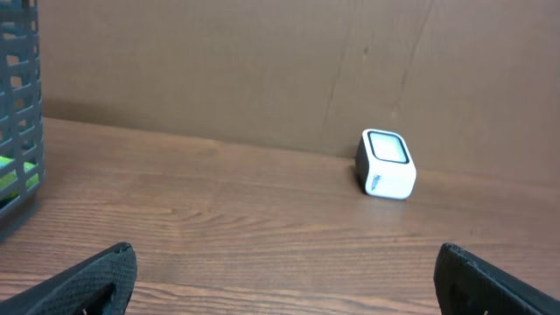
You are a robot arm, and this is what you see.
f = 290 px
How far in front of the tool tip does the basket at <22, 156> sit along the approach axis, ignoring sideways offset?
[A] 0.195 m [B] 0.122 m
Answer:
[A]
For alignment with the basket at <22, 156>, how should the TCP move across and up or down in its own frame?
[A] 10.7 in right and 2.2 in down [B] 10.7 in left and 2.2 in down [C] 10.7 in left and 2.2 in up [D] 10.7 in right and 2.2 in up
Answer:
[B]
